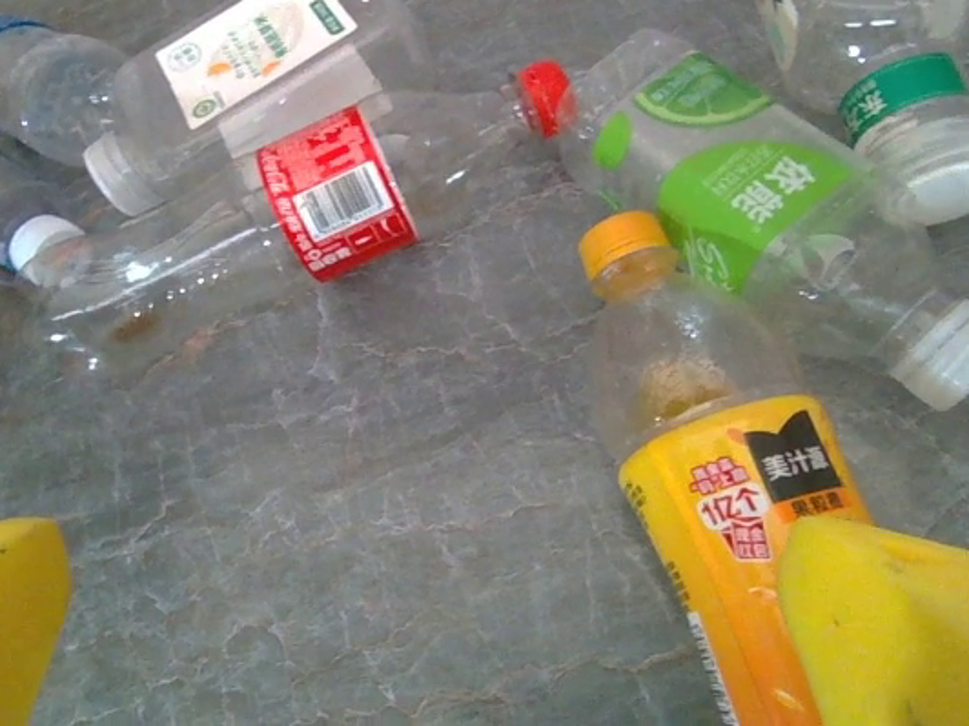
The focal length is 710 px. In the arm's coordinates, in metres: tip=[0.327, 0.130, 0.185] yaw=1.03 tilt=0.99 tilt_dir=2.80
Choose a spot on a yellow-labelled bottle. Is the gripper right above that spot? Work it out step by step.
Yellow-labelled bottle: pixel (724, 510)
Where the gripper would land: (565, 624)
Error right in the image ~ 0.050 m
Error up in the image ~ 0.023 m
Image right, in the arm's axes = (cos(yaw), sin(yaw)) = (cos(1.03), sin(1.03)) = (0.515, 0.857)
Image up, in the arm's axes = (-sin(yaw), cos(yaw)) = (-0.857, 0.515)
Move = error right * image right + error up * image up = 0.050 * (0.515, 0.857) + 0.023 * (-0.857, 0.515) = (0.006, 0.055) m
Target = tip + move = (0.327, 0.130) + (0.006, 0.055) = (0.333, 0.185) m
Distance to move = sqrt(0.006**2 + 0.055**2) = 0.055 m
Lined up (within 0.02 m)? 0.055 >= 0.02, so no
